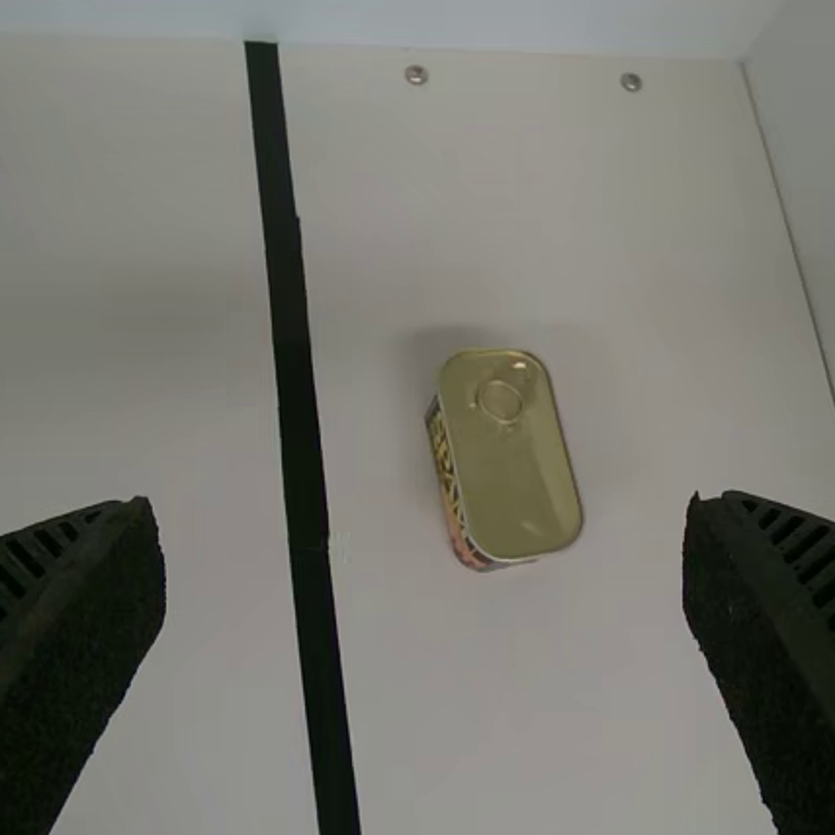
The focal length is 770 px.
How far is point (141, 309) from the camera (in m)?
0.384
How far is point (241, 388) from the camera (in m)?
0.384
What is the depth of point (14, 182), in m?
0.389
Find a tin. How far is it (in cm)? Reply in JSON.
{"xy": [511, 460], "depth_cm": 35.3}
